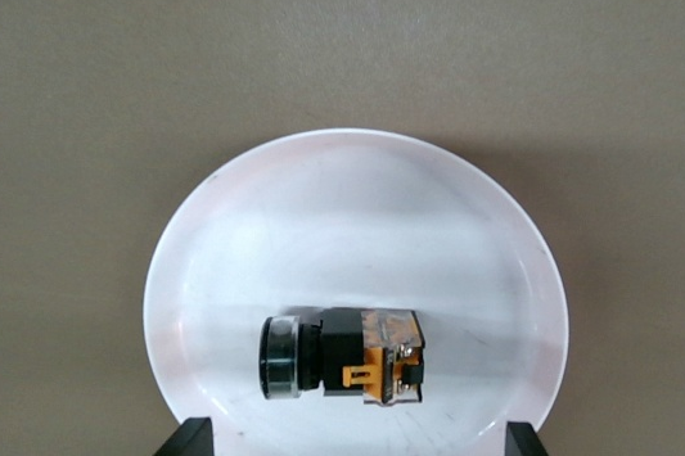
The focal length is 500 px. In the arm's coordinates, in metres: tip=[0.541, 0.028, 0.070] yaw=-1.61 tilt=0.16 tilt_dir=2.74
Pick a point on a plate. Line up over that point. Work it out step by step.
Plate: pixel (334, 217)
Spot straight below the gripper: (373, 377)
Offset right in the picture ≈ -0.019 m
Offset up in the picture ≈ 0.058 m
Picture right, in the arm's axes = (cos(yaw), sin(yaw)) = (cos(-1.61), sin(-1.61)) = (-0.039, -0.999)
Picture up, in the arm's axes = (-sin(yaw), cos(yaw)) = (0.999, -0.039)
Move = offset right × picture right + offset up × picture up = -0.019 × (-0.039, -0.999) + 0.058 × (0.999, -0.039) = (0.059, 0.017) m
Goal = tip + move = (0.541, 0.028) + (0.059, 0.017) = (0.600, 0.045) m
Length of the move = √(0.059² + 0.017²) = 0.061 m
Lined up before moving (within 0.02 m)? 0.061 ≥ 0.02, so no
